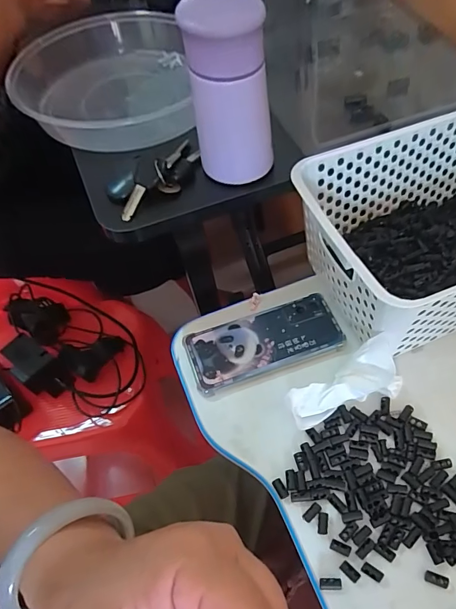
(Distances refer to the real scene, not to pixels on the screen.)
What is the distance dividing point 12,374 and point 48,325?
3.86 inches

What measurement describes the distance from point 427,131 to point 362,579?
0.47m

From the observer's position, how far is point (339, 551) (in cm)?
28.6

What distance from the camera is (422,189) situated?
52.0 centimetres

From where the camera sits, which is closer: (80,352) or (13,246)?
(80,352)

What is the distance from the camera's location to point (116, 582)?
0.13 m

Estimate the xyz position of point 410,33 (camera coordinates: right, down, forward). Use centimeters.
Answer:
(25.5, -34.5, 61.4)

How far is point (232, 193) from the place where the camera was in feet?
1.47

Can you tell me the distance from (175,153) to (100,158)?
0.306 ft

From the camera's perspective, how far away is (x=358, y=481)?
0.32 m

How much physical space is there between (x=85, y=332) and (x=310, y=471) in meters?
0.49

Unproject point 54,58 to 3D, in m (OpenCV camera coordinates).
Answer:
(-0.209, -0.289, 0.643)

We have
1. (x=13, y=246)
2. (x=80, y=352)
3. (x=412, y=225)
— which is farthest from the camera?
(x=13, y=246)

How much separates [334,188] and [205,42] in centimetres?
18.3

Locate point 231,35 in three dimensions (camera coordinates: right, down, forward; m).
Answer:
(0.009, -0.191, 0.366)

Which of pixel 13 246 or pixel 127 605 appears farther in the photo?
pixel 13 246

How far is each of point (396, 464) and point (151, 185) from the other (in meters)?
0.36

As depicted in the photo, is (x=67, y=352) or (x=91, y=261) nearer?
(x=67, y=352)

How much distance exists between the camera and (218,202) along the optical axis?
44.3 centimetres

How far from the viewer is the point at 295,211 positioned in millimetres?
797

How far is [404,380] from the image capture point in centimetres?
38.9

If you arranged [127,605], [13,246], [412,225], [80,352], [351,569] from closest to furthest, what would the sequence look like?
[127,605] → [351,569] → [412,225] → [80,352] → [13,246]

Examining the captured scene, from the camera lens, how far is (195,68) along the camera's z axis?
1.297 ft
